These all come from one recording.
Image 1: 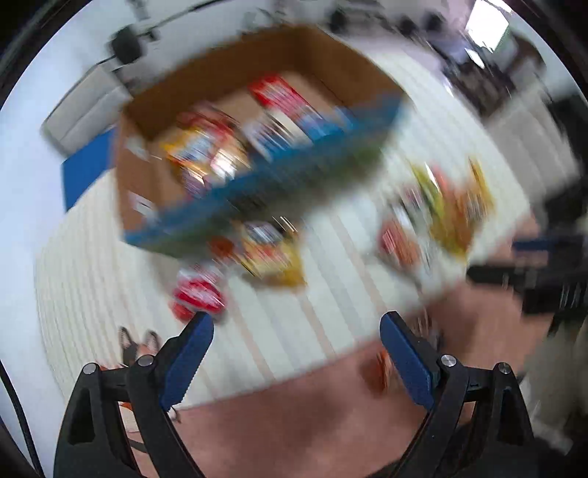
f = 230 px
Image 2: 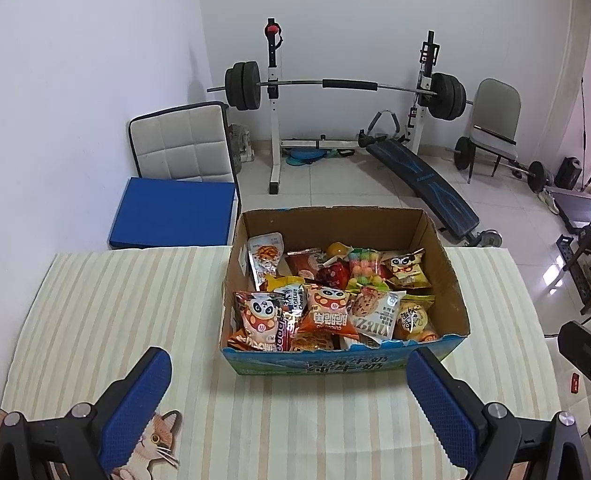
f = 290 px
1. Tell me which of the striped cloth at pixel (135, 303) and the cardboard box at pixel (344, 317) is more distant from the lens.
the striped cloth
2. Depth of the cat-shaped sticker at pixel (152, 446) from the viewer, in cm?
30.1 centimetres
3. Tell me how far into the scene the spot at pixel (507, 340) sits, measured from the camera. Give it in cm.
40.6 centimetres
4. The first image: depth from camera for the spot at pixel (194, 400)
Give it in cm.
22.8 centimetres
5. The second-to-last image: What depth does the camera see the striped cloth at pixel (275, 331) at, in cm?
24.4 centimetres
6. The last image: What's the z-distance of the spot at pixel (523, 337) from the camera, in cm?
40.4 centimetres
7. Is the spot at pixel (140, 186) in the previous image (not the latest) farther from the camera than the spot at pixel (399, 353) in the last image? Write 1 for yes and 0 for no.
0
